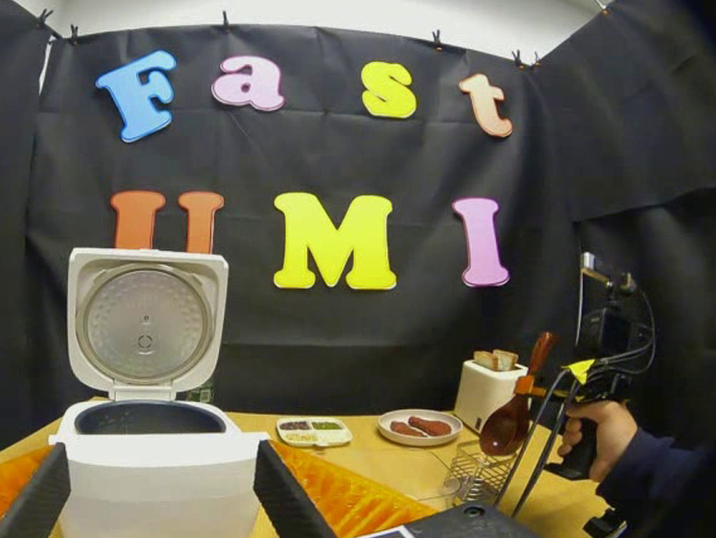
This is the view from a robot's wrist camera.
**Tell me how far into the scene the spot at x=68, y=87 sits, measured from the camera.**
92.4 centimetres

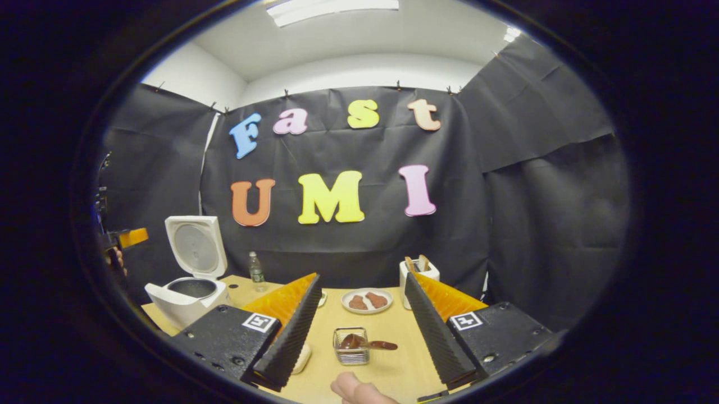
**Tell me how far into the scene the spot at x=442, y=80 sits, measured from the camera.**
126.9 centimetres

